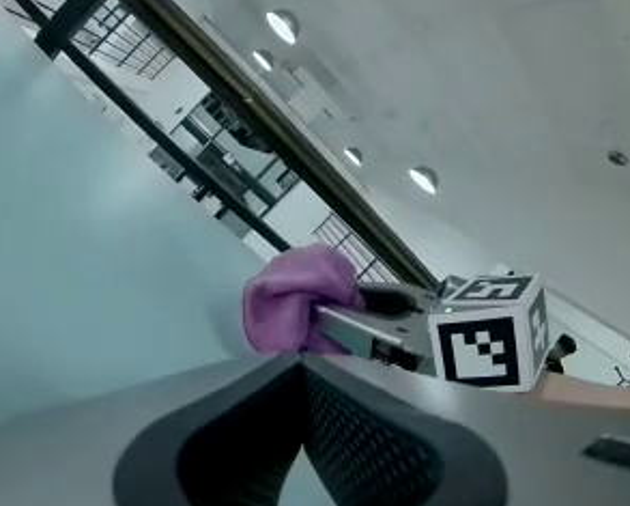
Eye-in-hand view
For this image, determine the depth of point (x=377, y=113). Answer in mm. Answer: 5052
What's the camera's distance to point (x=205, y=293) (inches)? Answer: 16.6
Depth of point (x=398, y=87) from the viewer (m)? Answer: 4.166
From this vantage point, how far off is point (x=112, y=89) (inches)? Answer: 24.1
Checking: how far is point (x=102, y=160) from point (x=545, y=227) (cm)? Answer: 517.6
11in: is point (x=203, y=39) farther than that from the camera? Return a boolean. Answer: true
